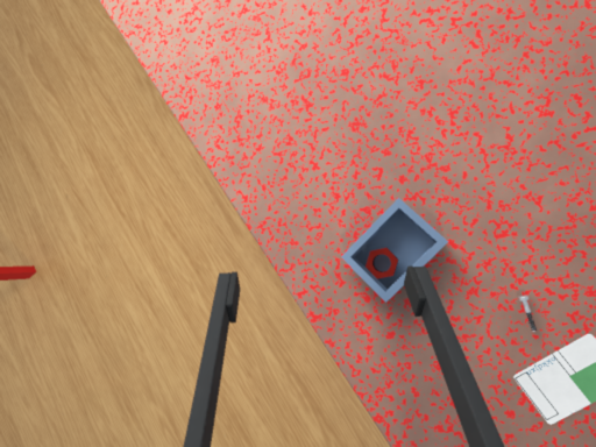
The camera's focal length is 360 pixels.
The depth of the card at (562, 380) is 35.8 cm.
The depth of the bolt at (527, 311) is 36.7 cm.
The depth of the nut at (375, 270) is 40.3 cm.
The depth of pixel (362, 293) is 42.5 cm.
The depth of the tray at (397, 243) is 41.5 cm.
